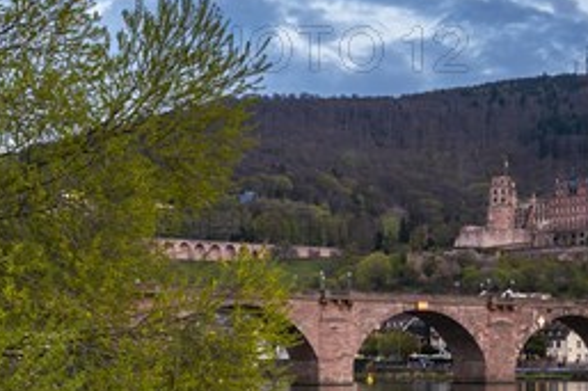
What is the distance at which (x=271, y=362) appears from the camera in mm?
13203

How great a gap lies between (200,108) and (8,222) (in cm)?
248

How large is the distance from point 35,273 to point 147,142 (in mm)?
1850

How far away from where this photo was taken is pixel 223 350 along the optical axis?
12494 millimetres

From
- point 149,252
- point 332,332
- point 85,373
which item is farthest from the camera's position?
point 332,332

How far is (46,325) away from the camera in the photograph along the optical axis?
448 inches

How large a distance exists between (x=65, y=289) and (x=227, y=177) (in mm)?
2655

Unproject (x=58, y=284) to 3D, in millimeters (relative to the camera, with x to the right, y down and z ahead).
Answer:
(-2175, 831, 12142)

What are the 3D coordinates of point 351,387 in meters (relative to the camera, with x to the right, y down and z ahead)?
(3.28, 11.07, 74.19)

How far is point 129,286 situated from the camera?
13.3 meters

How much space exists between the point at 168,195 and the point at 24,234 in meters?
2.10

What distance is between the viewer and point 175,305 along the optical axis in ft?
40.6

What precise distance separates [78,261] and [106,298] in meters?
0.61

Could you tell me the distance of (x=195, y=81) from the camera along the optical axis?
13.2 metres

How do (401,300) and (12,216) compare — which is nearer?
(12,216)

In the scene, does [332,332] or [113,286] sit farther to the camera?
[332,332]

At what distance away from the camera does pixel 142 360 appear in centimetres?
1194

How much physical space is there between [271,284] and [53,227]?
81.5 inches

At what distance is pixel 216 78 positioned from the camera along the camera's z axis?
1328cm

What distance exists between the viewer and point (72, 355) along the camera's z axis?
38.2ft

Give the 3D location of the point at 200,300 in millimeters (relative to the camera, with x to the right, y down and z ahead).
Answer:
(-897, 1010, 12475)

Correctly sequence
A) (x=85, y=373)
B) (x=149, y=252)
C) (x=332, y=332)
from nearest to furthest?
(x=85, y=373) < (x=149, y=252) < (x=332, y=332)
